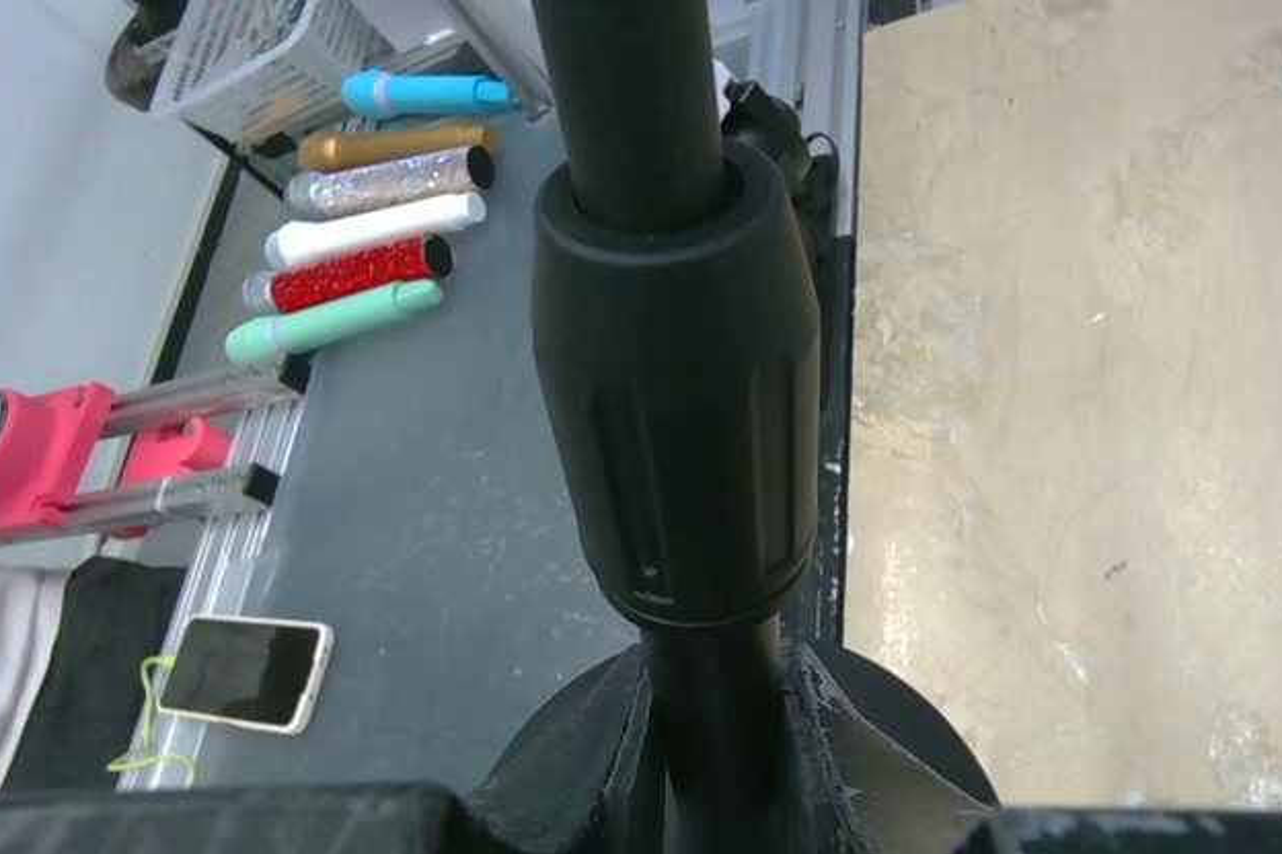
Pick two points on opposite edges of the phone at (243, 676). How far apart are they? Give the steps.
Real size ≈ 8.1 cm
Edge pixels: (235, 726), (254, 619)
Apparent size = √((254 - 235)² + (726 - 619)²) = 109 px
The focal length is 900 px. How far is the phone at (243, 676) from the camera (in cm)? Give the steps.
Depth = focal length · real size / apparent size = 900 · 8.1 / 109 = 66.9 cm
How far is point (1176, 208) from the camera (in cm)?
49.7
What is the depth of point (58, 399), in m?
0.885
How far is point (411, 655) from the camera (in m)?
0.614
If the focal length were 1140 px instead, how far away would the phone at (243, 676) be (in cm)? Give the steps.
Depth = focal length · real size / apparent size = 1140 · 8.1 / 109 = 84.7 cm
